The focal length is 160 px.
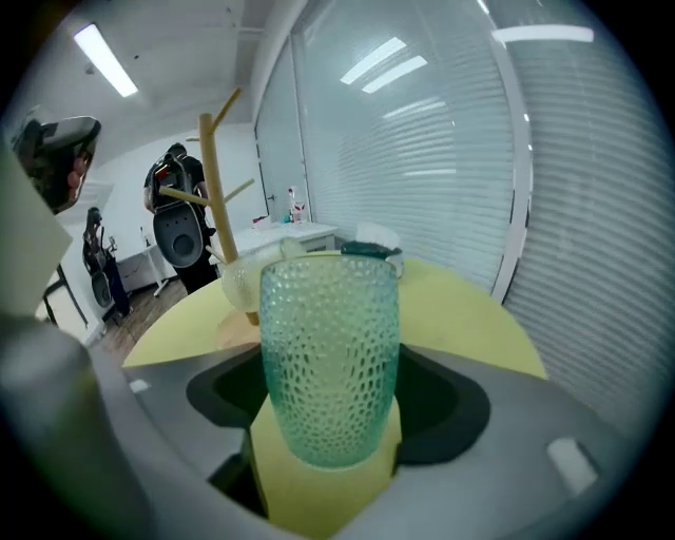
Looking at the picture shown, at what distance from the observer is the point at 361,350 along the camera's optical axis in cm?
7.3

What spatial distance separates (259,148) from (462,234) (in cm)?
294.3

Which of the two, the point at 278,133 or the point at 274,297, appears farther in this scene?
the point at 278,133

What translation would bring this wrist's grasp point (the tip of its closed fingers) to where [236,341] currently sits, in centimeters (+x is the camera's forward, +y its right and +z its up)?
(10.9, -15.0, -6.6)

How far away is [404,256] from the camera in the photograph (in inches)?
22.18

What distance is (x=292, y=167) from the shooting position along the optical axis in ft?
3.74

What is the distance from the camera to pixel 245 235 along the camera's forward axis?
0.89m

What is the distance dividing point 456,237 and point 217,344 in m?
0.60

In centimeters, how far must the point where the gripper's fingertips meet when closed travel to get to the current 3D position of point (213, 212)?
20.9

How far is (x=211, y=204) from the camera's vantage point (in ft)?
0.55

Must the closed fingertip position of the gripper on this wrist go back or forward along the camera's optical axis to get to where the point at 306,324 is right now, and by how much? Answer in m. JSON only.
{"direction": "back", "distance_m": 0.034}

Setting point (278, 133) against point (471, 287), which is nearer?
point (471, 287)

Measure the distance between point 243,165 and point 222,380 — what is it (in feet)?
10.76

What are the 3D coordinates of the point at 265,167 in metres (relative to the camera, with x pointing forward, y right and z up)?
(2.034, -1.043, 1.478)

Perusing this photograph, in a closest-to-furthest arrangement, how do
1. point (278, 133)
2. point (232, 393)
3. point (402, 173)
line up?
1. point (232, 393)
2. point (402, 173)
3. point (278, 133)

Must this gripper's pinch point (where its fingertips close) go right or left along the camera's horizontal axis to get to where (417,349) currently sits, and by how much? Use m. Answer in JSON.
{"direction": "right", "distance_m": 0.057}

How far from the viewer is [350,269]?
7.7 centimetres

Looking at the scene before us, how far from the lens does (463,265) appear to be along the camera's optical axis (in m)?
0.38

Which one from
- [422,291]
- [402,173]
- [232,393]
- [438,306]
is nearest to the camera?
[232,393]

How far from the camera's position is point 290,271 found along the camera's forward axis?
0.254ft

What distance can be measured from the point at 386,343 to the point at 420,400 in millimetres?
39

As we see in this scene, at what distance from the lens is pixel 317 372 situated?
71 millimetres

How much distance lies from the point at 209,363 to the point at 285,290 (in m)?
0.06

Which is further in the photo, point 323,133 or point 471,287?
point 323,133

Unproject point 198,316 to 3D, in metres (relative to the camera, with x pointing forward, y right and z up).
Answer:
(0.283, -0.306, -0.114)

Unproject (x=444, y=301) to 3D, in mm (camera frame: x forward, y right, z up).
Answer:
(284, 223, -71)
